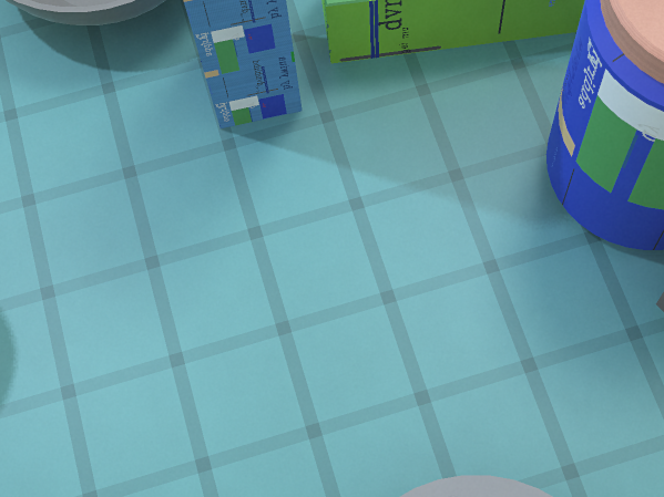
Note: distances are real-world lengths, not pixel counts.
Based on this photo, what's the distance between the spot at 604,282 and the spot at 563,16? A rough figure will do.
13 cm
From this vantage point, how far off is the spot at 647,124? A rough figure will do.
39 cm
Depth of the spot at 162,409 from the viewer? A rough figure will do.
46 cm
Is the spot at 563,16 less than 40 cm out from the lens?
no
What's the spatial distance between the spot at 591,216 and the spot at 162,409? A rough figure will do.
20 cm
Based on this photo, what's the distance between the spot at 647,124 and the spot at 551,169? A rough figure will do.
10 cm
